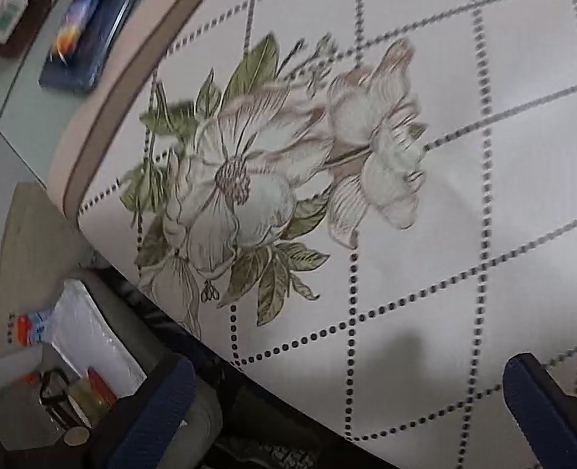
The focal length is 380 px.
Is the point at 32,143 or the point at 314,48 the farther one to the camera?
the point at 32,143

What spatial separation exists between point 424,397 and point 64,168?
0.241 metres

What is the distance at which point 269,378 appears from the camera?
0.173 m

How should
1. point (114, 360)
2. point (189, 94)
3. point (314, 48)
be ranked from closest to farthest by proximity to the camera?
point (314, 48) < point (189, 94) < point (114, 360)

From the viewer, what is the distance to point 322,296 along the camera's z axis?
165 mm

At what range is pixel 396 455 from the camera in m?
0.155

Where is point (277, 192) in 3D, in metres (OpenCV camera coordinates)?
(-0.005, -0.019, 0.170)

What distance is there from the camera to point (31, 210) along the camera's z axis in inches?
19.61

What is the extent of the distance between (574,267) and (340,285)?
0.106m

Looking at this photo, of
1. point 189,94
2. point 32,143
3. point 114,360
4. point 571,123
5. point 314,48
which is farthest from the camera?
point 114,360

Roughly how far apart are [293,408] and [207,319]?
61 millimetres

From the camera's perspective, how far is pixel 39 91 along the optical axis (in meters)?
0.231

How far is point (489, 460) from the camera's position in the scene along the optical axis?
0.141 m

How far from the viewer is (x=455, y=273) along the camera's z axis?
0.482 feet

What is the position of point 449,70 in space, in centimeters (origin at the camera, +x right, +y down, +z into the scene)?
(6.8, -7.4, 14.5)

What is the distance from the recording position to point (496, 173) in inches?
5.52

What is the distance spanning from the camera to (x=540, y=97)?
0.132m

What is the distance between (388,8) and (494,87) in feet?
0.205

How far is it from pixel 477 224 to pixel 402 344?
6.1 cm

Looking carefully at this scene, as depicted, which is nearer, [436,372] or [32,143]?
[436,372]

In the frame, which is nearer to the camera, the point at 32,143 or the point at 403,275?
the point at 403,275

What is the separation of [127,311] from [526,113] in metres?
0.592

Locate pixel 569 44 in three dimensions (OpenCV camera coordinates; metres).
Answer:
(0.128, -0.093, 0.125)
